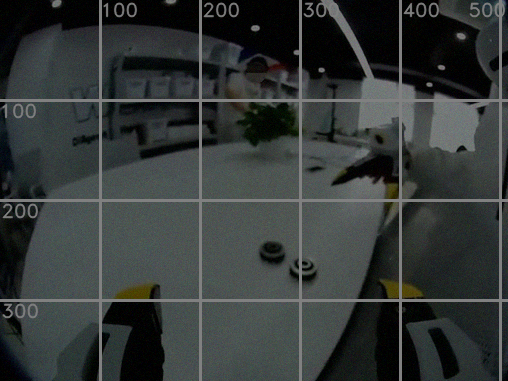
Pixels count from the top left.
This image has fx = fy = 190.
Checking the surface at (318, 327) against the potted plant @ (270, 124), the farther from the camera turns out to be the potted plant @ (270, 124).
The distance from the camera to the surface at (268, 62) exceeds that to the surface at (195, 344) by 3.42 meters.
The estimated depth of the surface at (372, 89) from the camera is 3.94 meters.
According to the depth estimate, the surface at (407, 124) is 3.56 meters from the camera.
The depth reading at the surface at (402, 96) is 3.44 meters.
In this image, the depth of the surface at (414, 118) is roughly 3.38 meters.
